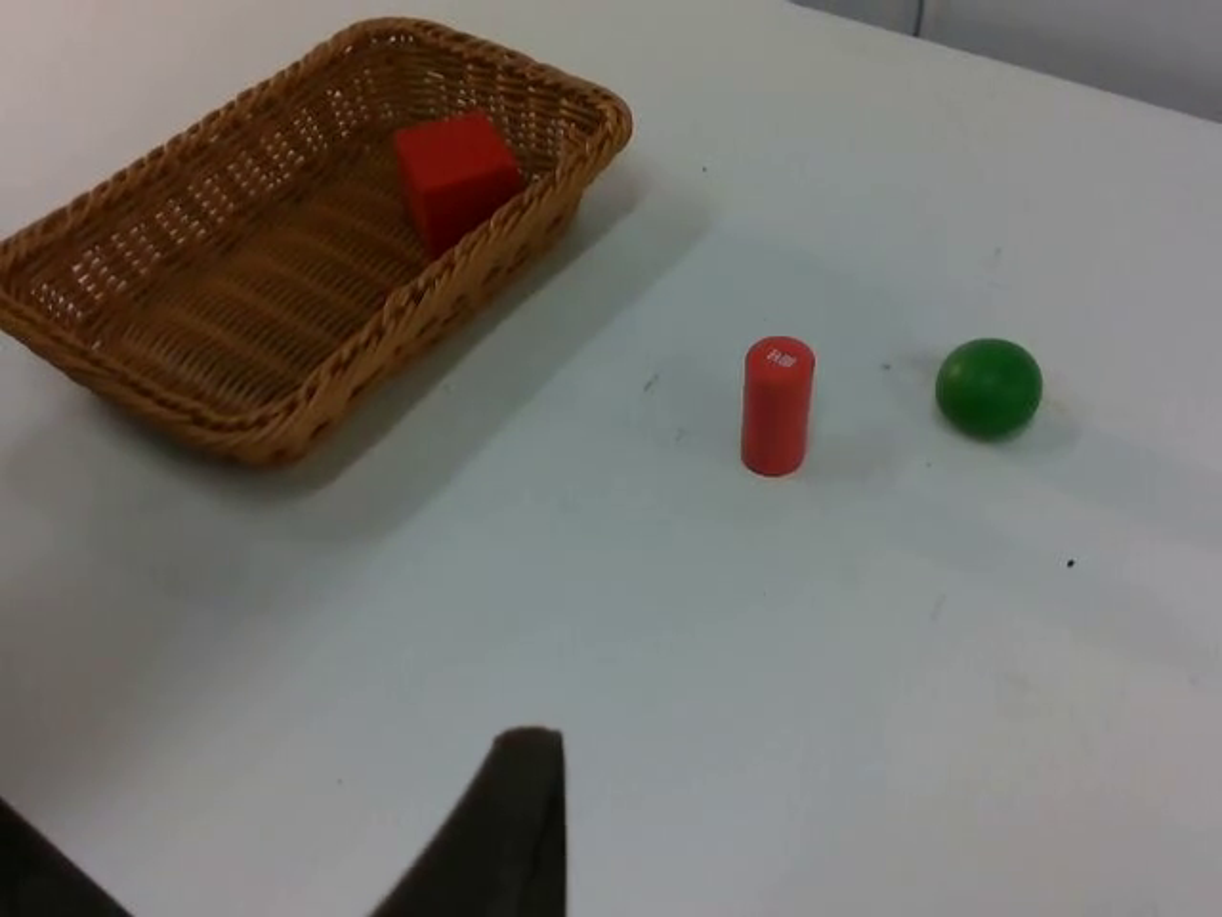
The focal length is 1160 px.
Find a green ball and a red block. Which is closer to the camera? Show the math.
Green ball: pixel (990, 383), depth: about 50.6 cm
Red block: pixel (461, 170), depth: about 57.4 cm
Comparison: 50.6 < 57.4
Closer: green ball
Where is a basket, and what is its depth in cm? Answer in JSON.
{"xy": [235, 287], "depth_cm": 60.8}
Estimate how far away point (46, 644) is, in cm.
47.7
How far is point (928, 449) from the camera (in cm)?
52.7
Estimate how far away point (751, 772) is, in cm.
42.5
